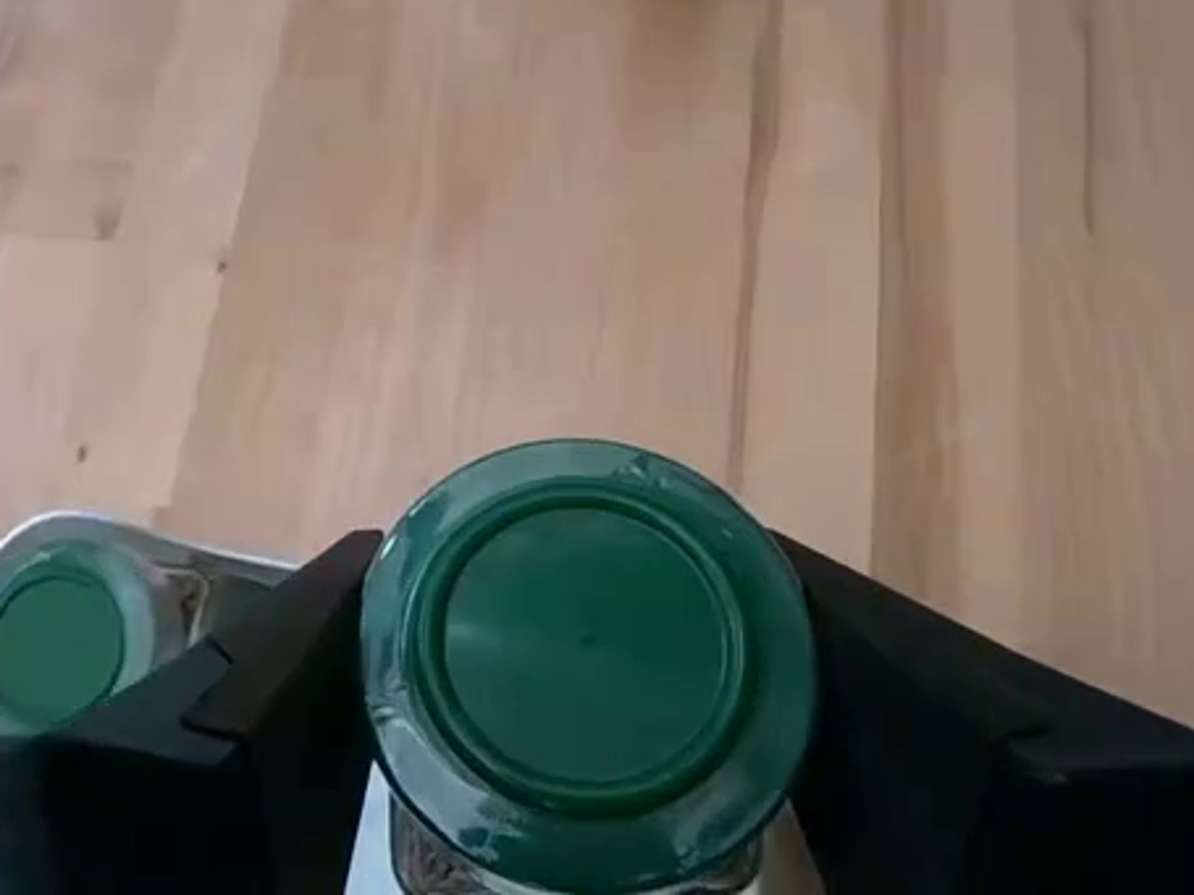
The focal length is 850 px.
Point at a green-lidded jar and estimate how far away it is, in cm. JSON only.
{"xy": [576, 623], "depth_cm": 8.1}
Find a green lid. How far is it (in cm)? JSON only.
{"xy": [421, 715], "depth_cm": 7.8}
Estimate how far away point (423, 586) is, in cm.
8.3
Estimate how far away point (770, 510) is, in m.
0.279
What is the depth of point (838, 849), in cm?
7.9
